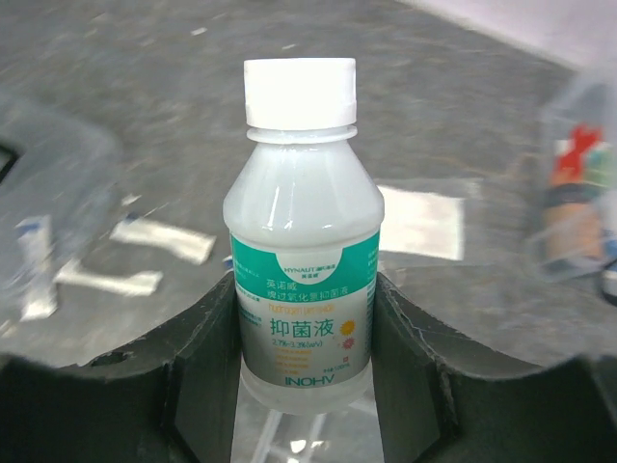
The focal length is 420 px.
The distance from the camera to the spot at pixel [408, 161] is 418 mm.
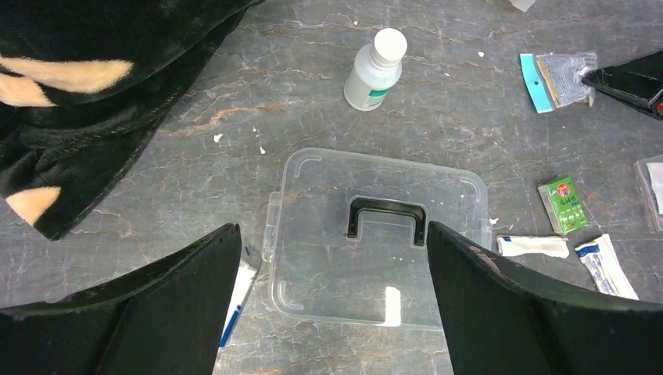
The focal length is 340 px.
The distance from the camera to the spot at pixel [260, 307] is 331 mm.
